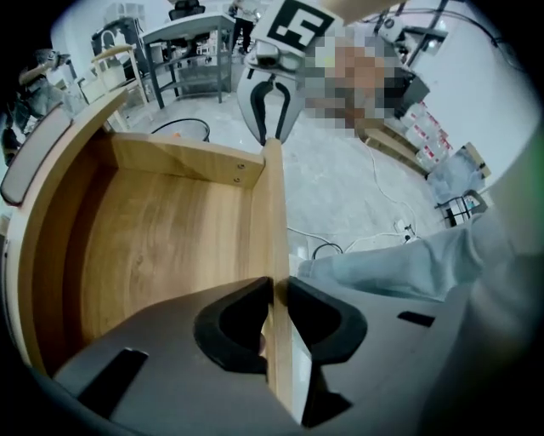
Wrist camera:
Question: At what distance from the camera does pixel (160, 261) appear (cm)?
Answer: Maybe 13.2cm.

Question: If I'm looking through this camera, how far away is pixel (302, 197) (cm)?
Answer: Pixel (302, 197) sits about 58.2cm away.

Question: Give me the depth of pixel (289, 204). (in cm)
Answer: Roughly 55.6cm from the viewpoint.

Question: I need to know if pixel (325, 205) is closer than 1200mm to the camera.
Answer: yes

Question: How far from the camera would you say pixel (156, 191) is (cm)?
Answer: I'd say 14.8cm.

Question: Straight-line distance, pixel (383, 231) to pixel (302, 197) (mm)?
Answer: The distance is about 507mm.

